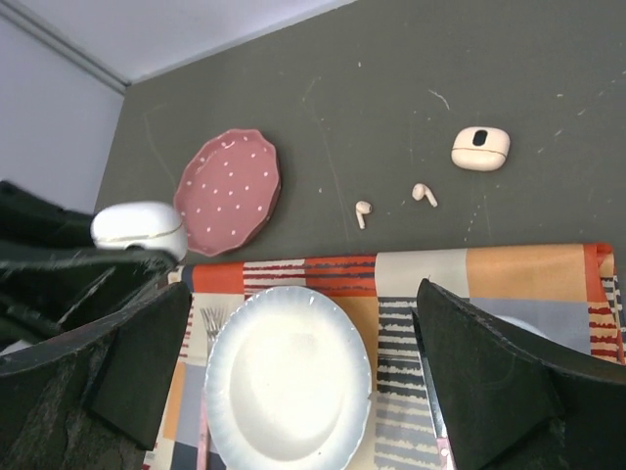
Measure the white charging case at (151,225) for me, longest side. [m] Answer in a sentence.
In the real world, the longest dimension of the white charging case at (151,225) is about 0.054 meters.
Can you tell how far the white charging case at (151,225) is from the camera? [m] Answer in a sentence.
Seen from the camera, the white charging case at (151,225) lies at a depth of 0.226 meters.
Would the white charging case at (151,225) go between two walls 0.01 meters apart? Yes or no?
no
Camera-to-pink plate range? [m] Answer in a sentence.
From the lens, the pink plate is about 0.567 meters away.
